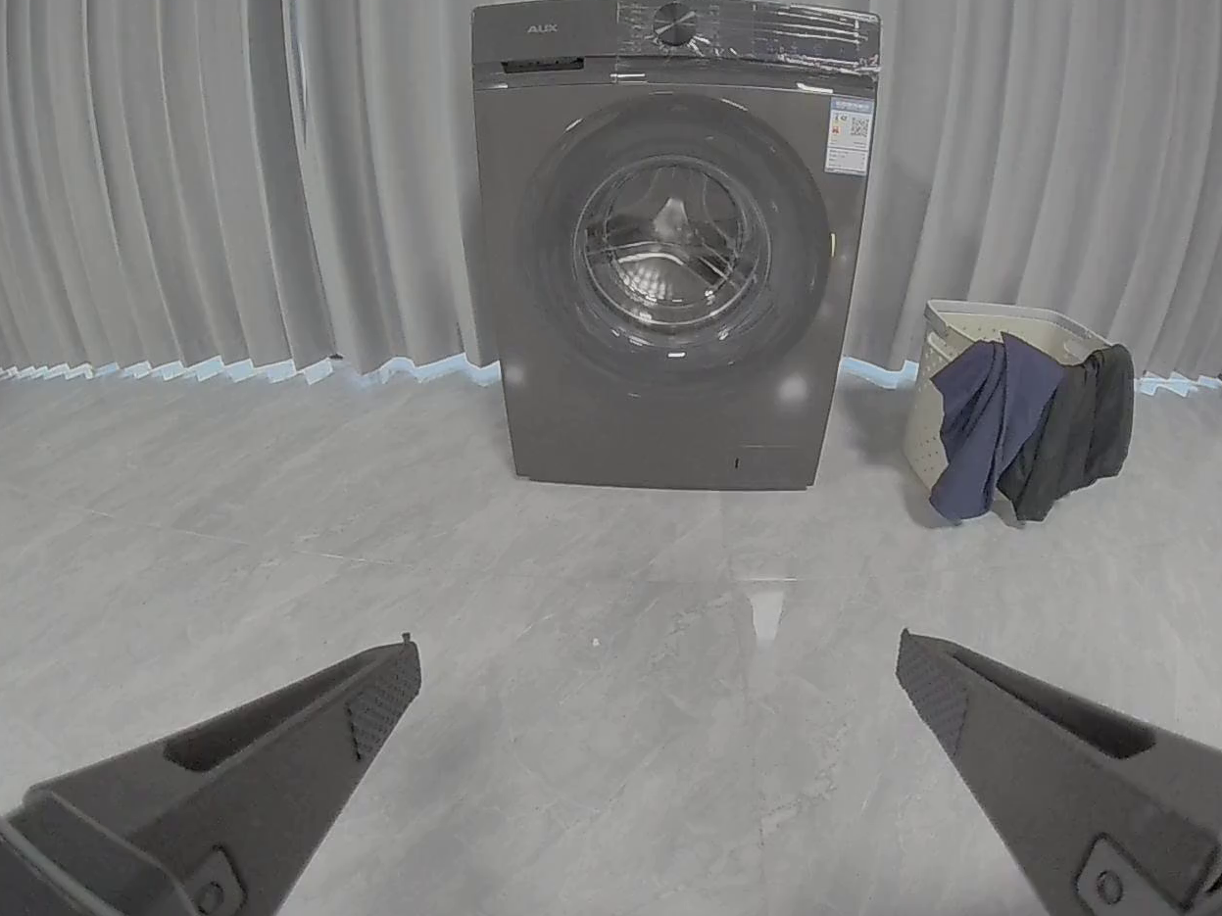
Question: Width of the machine at (671, 155) greater than 280 millimeters?
Answer: Yes.

Question: The cream laundry basket at (946, 343) to the machine at (671, 155), how far?
Answer: 617 millimeters.

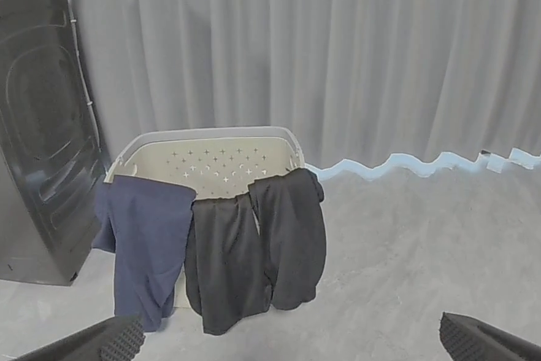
Question: Width of the black garment at (284, 201) greater than 260 millimeters?
Answer: No.

Question: The cream laundry basket at (219, 162) to the black garment at (284, 201), how far?
Answer: 309 millimeters.

